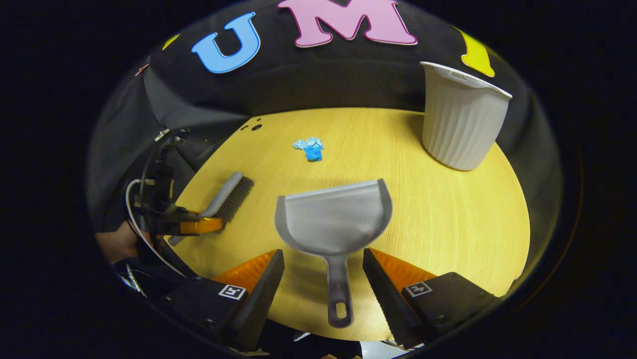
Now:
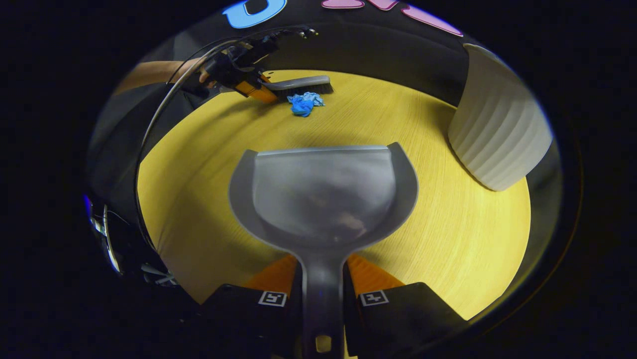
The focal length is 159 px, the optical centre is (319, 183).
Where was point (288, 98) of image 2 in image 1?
[295, 145]
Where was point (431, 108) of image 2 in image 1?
[405, 122]
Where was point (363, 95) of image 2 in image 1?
[352, 129]
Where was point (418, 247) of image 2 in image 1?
[429, 223]
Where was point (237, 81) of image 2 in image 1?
moved
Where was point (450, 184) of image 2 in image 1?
[435, 178]
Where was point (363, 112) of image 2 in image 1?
[359, 145]
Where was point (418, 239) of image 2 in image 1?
[428, 218]
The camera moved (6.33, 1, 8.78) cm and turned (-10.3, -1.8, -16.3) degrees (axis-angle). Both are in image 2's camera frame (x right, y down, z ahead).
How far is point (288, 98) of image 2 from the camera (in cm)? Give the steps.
In image 1: (295, 145)
Lens distortion: too large to triangulate
Depth by eye ~ 29.0 cm
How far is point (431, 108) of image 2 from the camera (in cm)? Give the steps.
In image 1: (405, 122)
Lens distortion: too large to triangulate
Depth by eye ~ 26.7 cm
